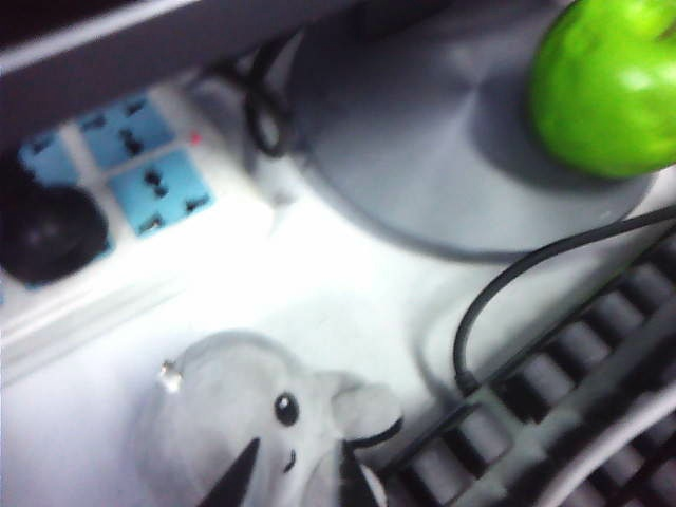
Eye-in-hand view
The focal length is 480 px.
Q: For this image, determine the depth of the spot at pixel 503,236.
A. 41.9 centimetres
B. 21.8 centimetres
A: B
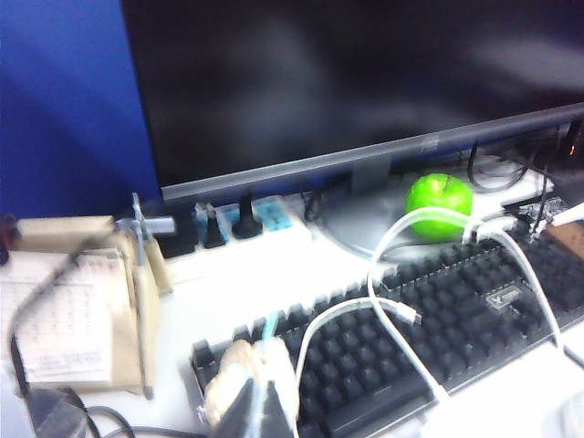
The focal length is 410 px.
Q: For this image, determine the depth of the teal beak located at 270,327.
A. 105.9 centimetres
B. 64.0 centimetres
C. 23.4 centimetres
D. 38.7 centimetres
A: D
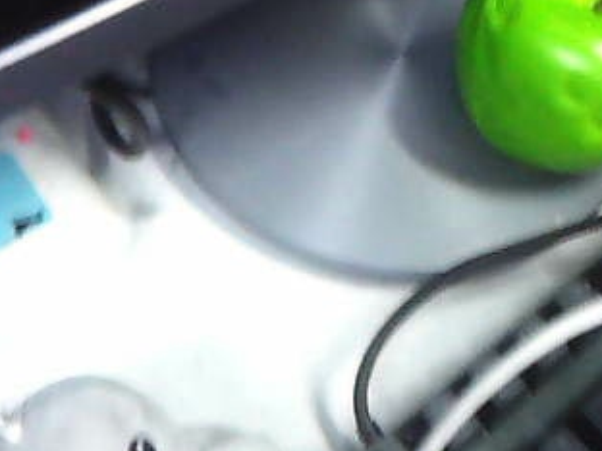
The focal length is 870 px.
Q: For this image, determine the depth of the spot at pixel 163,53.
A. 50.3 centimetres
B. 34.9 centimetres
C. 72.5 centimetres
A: B
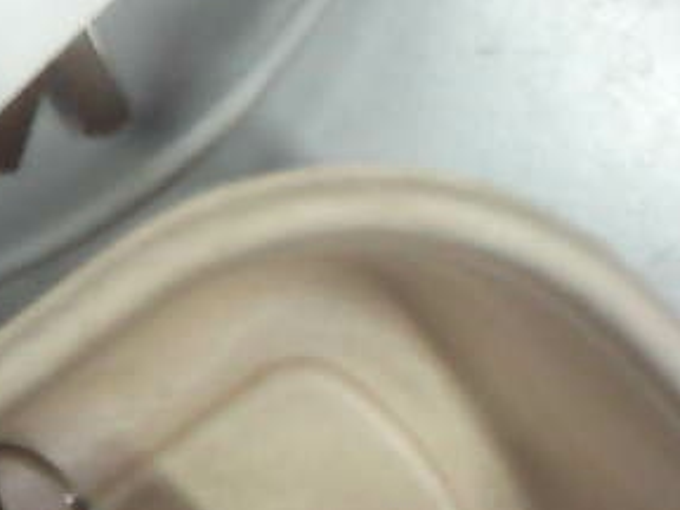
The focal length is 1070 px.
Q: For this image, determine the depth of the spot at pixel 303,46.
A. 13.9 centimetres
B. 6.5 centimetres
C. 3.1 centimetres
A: A
